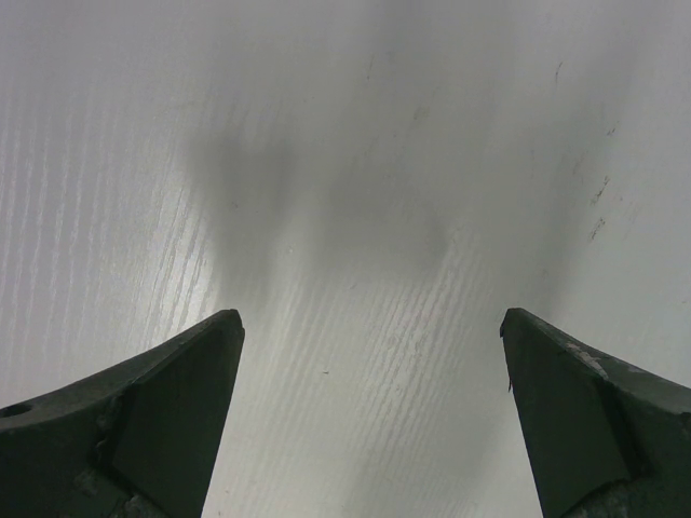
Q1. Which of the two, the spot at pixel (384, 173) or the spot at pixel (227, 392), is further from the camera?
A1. spot at pixel (384, 173)

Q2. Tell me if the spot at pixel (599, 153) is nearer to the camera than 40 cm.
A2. Yes.

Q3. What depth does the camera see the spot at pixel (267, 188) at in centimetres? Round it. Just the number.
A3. 17

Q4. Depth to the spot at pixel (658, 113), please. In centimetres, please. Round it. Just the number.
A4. 17

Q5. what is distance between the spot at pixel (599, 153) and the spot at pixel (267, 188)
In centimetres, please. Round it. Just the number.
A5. 13

